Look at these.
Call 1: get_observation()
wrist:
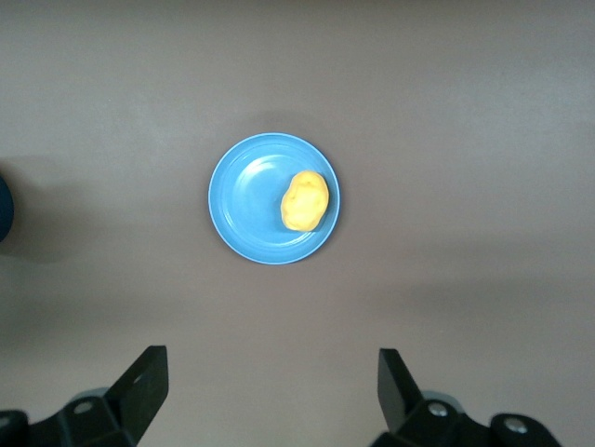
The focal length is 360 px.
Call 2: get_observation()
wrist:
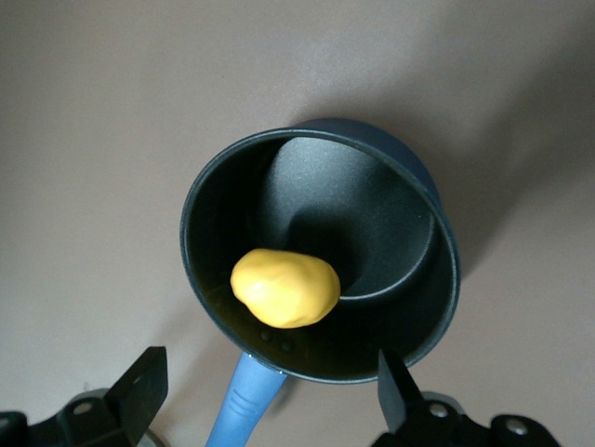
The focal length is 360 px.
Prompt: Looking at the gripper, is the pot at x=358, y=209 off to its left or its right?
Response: right

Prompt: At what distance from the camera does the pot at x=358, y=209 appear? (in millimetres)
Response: 270

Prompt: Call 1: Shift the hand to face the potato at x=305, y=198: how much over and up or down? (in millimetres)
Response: right by 22 and up by 56

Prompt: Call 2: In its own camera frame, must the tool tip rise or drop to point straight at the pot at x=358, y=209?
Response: up

